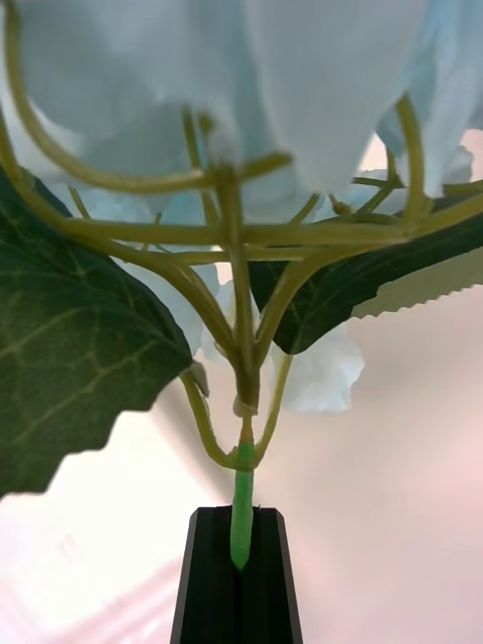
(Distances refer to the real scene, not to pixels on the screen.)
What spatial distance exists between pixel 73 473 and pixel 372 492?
0.780ft

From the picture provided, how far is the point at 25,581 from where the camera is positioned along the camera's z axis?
0.288m

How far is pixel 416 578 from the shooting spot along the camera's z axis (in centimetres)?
33.5

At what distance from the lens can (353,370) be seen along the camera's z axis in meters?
0.311

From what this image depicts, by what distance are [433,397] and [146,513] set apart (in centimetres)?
24.8

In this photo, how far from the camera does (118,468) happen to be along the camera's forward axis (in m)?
0.295

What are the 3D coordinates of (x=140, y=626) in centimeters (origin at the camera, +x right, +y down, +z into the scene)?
(-7.6, 23.3, 29.9)

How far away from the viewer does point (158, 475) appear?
30.1cm

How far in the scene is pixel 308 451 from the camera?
31.8 cm

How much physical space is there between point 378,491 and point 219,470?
13.5 centimetres

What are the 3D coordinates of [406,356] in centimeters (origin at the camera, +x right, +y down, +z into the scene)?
(13.6, 2.8, 32.2)

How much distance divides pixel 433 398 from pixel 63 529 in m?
0.307

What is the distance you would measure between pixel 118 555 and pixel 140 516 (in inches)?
1.32

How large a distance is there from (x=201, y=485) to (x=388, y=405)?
0.164 meters

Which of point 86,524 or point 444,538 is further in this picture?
point 444,538

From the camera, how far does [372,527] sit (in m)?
0.328

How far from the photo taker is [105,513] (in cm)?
29.4

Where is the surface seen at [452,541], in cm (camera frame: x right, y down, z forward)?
(18.4, 19.0, 33.7)

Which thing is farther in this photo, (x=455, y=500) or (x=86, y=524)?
(x=455, y=500)

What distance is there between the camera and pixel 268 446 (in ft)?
1.025
